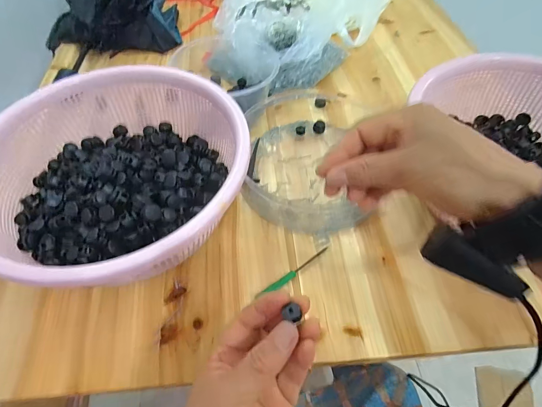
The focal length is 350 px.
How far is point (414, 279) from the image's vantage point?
0.369 m

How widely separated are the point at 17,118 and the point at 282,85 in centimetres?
34.8

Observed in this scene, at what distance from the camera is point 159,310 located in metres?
0.354

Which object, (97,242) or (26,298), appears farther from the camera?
(26,298)

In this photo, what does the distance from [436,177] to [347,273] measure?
0.584ft

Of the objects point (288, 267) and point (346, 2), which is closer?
point (288, 267)

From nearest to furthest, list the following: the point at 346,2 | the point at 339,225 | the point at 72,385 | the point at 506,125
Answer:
the point at 72,385
the point at 339,225
the point at 506,125
the point at 346,2

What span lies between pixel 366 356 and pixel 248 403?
0.504 feet

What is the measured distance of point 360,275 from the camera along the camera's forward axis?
0.372 meters

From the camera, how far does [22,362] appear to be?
13.04 inches

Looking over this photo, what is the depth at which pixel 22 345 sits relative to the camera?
1.118 ft

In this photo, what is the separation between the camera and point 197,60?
62.0cm

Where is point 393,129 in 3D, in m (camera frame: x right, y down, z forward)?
(0.085, -0.051, 0.242)

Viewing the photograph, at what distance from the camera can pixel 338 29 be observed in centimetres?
60.2

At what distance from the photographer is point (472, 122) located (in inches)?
19.12

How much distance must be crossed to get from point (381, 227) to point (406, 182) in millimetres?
182

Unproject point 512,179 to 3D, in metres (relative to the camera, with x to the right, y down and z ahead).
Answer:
(0.142, -0.014, 0.205)

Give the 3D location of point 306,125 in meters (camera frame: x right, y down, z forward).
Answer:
(0.051, -0.111, 0.498)

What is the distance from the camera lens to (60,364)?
32.8cm

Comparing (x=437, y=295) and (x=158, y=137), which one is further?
(x=158, y=137)

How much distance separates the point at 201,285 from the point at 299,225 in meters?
0.130

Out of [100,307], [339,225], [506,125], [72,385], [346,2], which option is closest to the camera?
[72,385]

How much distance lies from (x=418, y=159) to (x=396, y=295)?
0.184 metres
